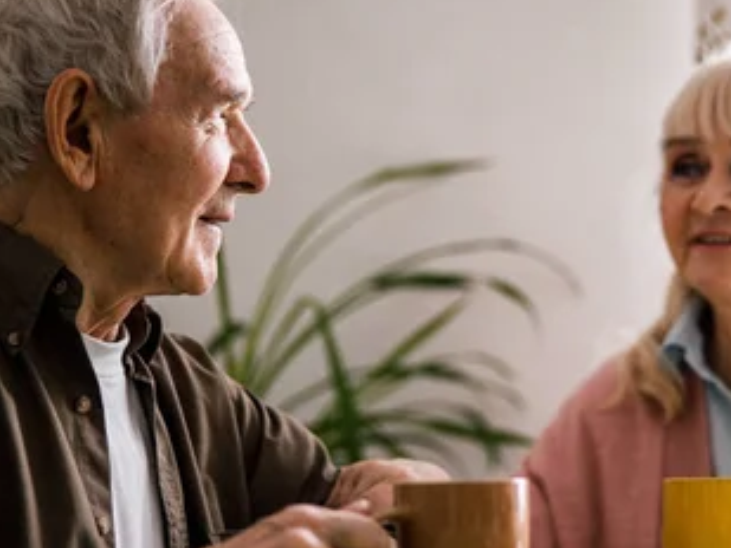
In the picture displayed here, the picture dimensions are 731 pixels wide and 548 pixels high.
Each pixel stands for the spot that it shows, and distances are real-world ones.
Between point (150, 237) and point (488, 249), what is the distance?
2.07m

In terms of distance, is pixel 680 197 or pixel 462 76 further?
pixel 462 76

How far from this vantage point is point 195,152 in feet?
5.44

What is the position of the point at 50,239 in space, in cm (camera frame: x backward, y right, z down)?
(-161, -32, -3)

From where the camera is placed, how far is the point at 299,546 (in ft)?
3.55

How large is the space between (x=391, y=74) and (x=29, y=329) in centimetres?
242

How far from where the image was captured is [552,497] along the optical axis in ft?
8.52

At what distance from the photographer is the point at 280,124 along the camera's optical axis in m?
3.83

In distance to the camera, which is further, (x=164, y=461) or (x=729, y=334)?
(x=729, y=334)

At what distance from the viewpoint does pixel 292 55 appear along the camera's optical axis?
385 centimetres

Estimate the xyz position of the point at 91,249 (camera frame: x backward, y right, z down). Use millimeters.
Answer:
(-1635, -282, -25)

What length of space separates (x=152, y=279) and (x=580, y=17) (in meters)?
2.26

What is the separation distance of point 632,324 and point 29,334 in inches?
92.4

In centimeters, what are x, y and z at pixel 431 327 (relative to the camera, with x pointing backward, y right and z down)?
(-350, 15, 12)

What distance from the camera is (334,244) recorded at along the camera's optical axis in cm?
373

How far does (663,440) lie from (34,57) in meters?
1.36

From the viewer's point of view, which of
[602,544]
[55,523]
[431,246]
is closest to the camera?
[55,523]

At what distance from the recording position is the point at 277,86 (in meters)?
3.84

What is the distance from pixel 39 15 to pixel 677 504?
0.80m

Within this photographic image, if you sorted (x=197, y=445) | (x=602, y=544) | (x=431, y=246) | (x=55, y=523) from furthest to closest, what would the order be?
(x=431, y=246)
(x=602, y=544)
(x=197, y=445)
(x=55, y=523)

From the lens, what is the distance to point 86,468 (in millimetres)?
1473

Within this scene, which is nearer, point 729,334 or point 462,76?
point 729,334

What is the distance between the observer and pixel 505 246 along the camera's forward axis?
363cm
